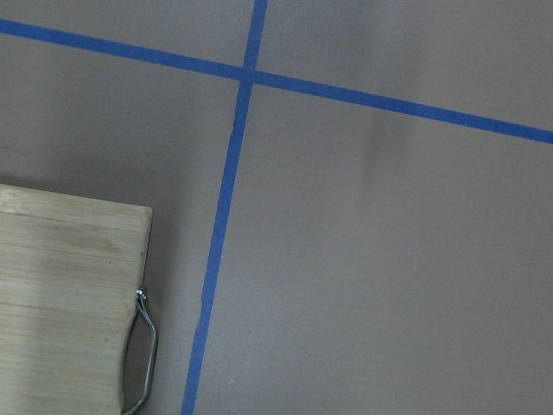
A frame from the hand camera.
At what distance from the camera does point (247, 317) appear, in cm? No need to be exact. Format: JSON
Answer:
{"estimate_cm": 32}
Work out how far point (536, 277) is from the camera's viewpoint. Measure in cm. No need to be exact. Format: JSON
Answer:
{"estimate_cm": 34}
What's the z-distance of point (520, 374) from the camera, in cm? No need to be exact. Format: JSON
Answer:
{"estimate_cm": 34}
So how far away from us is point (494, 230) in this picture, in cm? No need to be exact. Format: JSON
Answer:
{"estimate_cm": 33}
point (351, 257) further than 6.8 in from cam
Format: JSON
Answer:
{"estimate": true}
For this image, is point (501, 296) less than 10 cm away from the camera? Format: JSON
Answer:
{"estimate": false}
